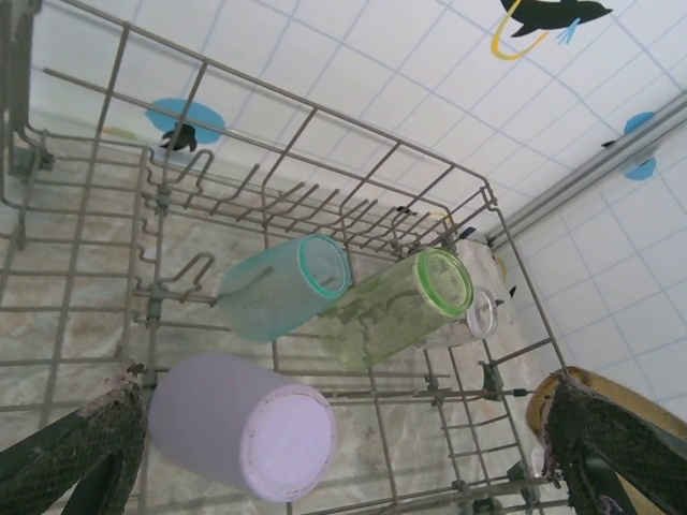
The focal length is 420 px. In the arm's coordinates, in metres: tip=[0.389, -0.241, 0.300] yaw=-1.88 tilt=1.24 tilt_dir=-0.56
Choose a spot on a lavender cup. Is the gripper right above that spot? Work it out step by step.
Lavender cup: at (242, 424)
Spot straight below the gripper: below the picture
Gap right in the picture ≈ 0.027 m
Gap up in the picture ≈ 0.035 m
Picture right, in the arm's axes = (cos(yaw), sin(yaw)) = (cos(-1.88), sin(-1.88)) = (-0.304, -0.953)
Picture up, in the arm's axes = (-sin(yaw), cos(yaw)) = (0.953, -0.304)
Move = gap right · picture right + gap up · picture up = 0.027 · (-0.304, -0.953) + 0.035 · (0.953, -0.304) = (0.025, -0.036) m
Target = tip + move = (0.389, -0.241) + (0.025, -0.036) = (0.414, -0.277) m
Length of the move = √(0.025² + (-0.036)²) = 0.044 m
Lined up (within 0.02 m)? 0.044 ≥ 0.02, so no
